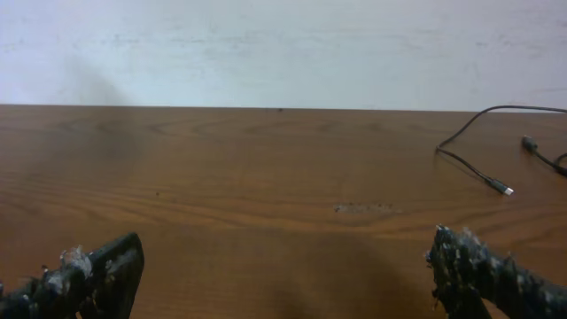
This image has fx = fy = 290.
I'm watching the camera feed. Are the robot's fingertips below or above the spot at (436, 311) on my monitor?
above
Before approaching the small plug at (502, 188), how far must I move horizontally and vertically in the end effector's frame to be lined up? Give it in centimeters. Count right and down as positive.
28.4, 11.7
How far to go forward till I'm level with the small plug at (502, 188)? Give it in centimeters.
24.9
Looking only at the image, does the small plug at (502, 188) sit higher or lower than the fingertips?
higher
